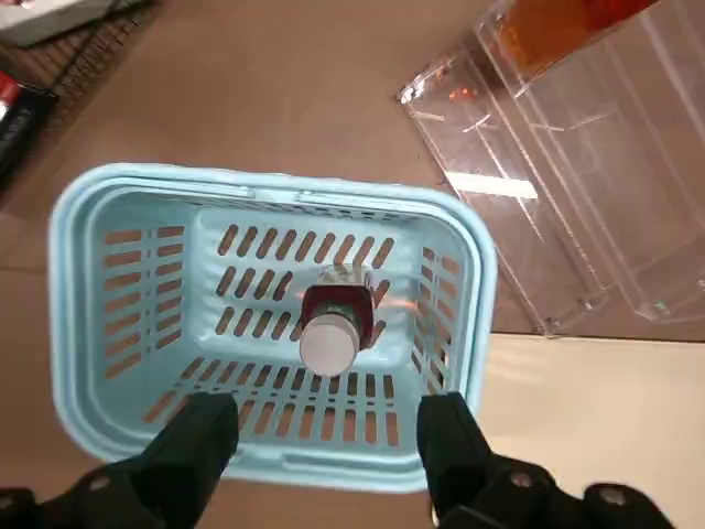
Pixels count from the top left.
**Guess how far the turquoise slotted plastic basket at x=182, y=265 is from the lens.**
46.2 cm or so.

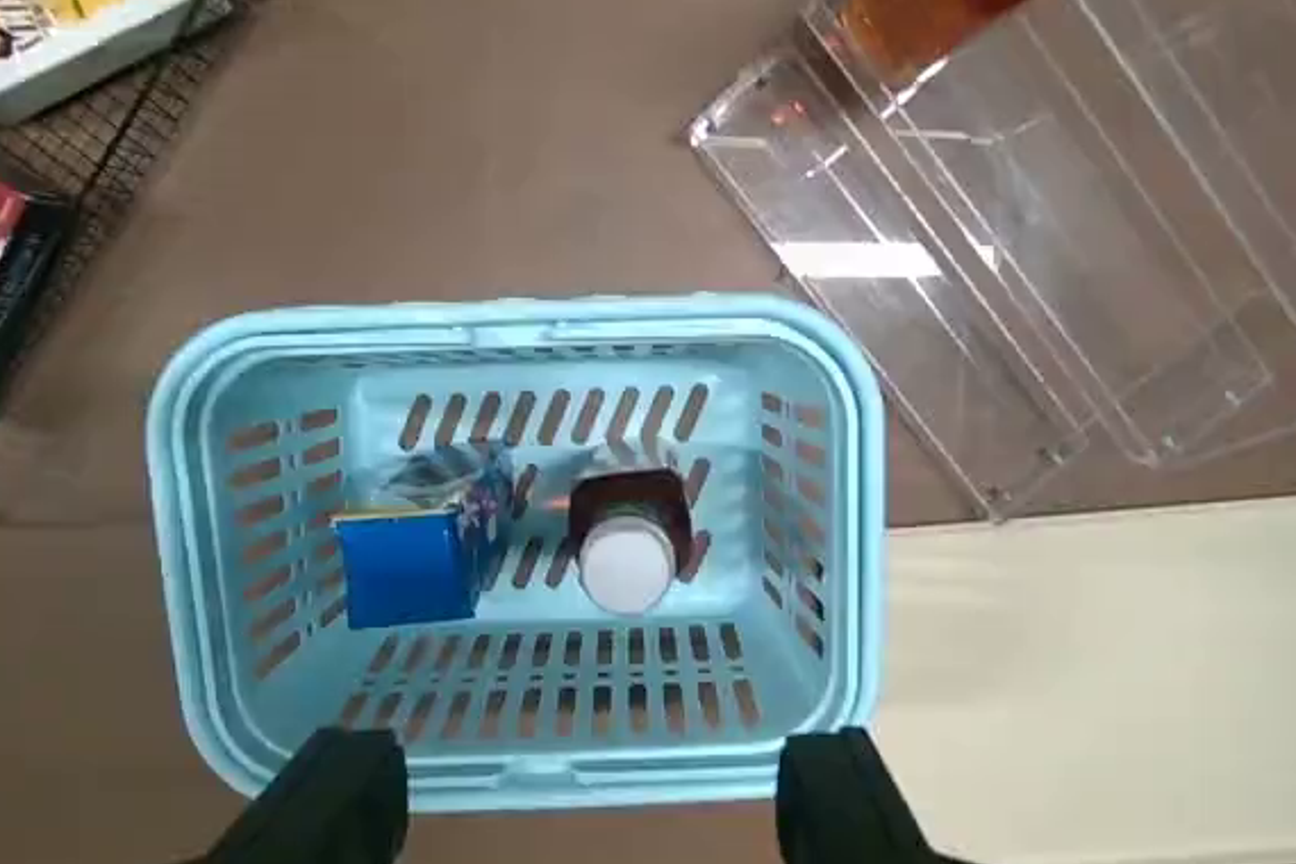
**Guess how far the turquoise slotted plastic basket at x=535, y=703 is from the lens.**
47.9 cm or so.

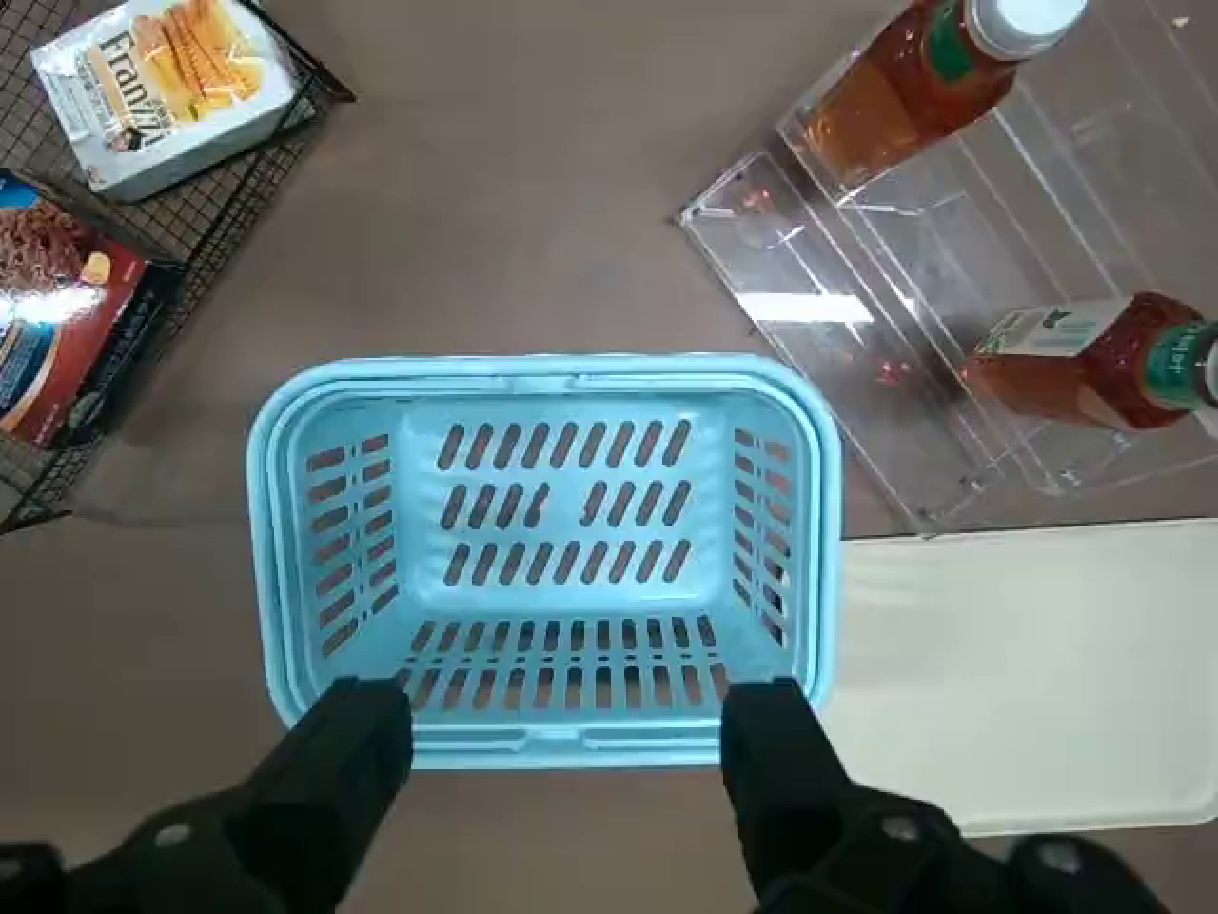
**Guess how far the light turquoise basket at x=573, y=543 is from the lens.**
58.4 cm or so.

